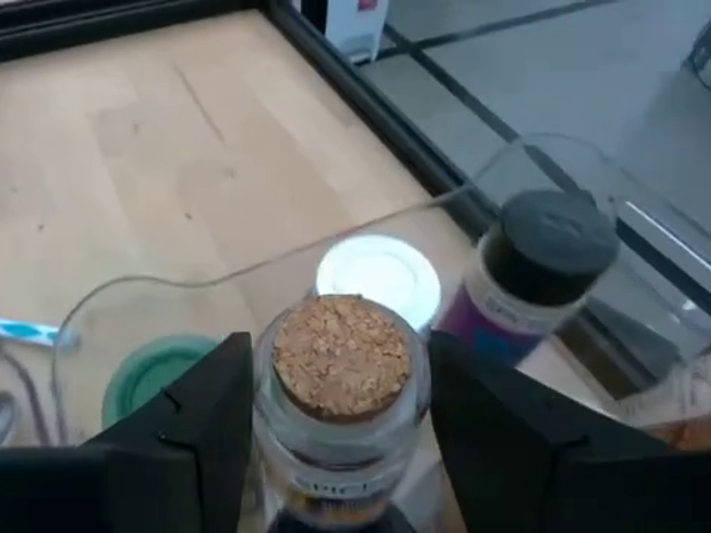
To reach the cork lid located at 344,388, which way would the black-capped bottle need to slide across the image, right or left?
Answer: Left
Estimate the width of the cork lid located at 344,388: is it below 1 cm? Write 1 for yes and 0 for no.
Answer: 0
Which horizontal direction does the white lid located at 378,274 take toward the black-capped bottle in this image, right or left?
Answer: Right
When the black-capped bottle is moved to the cork lid located at 344,388, is the motion up or down in the image?
Answer: Down
depth check: moving the cork lid located at 344,388 to the black-capped bottle, does it go closer to the camera or farther from it?
Answer: Farther
With respect to the camera, is the cork lid located at 344,388 moved farther or closer when it's brought to the white lid located at 378,274?
Answer: Farther
